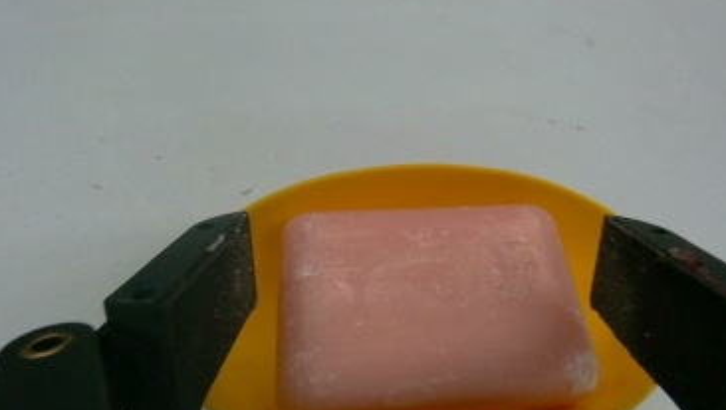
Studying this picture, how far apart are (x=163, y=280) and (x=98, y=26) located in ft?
0.758

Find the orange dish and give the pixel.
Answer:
(258, 369)

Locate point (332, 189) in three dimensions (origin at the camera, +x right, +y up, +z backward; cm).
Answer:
(-0.9, 0.5, -12.7)

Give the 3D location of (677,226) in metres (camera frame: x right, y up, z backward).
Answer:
(0.136, -0.009, -0.179)

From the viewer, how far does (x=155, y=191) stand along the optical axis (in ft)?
0.606

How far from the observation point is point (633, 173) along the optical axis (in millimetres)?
194

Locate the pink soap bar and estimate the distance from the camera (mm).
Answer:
(427, 309), 104 mm

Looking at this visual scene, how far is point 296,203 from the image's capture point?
0.384ft

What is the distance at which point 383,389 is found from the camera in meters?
0.096

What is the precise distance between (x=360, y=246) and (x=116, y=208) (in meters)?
0.121

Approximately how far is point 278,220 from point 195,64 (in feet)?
0.494

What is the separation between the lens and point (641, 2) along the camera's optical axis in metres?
0.262

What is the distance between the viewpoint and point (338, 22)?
0.245 meters

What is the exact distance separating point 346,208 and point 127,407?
0.077m

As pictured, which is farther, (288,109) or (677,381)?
(288,109)

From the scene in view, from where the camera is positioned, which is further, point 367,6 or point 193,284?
point 367,6

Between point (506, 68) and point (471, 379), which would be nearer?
point (471, 379)

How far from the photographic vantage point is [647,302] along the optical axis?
7.8cm

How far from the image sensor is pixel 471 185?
132 millimetres
